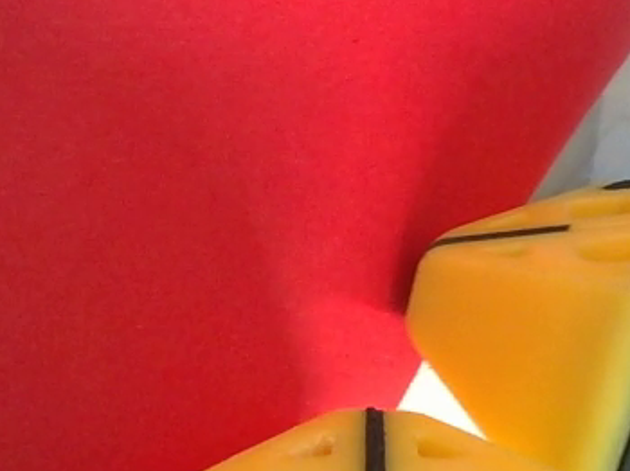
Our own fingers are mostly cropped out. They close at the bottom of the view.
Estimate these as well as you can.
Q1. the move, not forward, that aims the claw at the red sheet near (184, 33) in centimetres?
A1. 2.2 cm left, 5.3 cm up

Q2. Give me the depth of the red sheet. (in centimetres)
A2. 7.9 cm

